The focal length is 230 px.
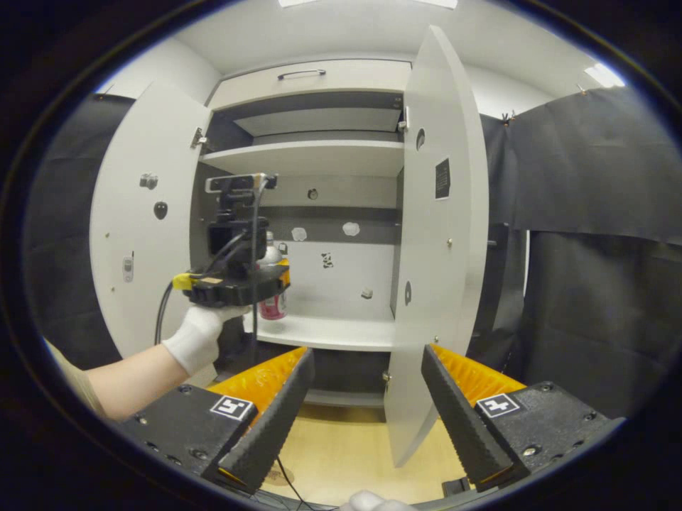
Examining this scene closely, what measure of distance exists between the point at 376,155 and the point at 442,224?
33.2cm

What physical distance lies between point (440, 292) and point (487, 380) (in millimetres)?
121

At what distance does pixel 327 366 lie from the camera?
624 millimetres

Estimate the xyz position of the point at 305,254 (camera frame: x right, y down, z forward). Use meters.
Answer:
(-0.107, -0.004, 0.672)

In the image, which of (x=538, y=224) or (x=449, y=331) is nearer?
(x=449, y=331)

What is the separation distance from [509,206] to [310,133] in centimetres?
89.9

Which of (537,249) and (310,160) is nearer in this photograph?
(310,160)

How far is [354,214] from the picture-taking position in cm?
64.4

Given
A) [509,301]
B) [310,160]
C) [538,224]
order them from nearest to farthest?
[310,160] → [538,224] → [509,301]

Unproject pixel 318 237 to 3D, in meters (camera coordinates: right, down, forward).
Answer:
(-0.066, -0.060, 0.663)

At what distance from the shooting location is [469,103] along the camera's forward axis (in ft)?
0.404

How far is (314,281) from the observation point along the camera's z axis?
0.678 meters

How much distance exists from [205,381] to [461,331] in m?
0.609

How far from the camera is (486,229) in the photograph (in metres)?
0.135

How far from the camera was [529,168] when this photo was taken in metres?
0.668

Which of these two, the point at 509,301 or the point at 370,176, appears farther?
the point at 509,301

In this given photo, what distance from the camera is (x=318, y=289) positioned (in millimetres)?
679

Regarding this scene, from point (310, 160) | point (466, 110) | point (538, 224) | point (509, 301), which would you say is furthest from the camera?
point (509, 301)

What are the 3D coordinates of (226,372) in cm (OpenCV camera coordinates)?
(-33.6, 37.0, 51.0)

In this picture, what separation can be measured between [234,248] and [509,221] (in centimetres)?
105.5

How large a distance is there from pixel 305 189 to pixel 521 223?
893 mm

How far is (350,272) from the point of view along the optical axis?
2.178 ft

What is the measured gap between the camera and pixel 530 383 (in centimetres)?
55.7
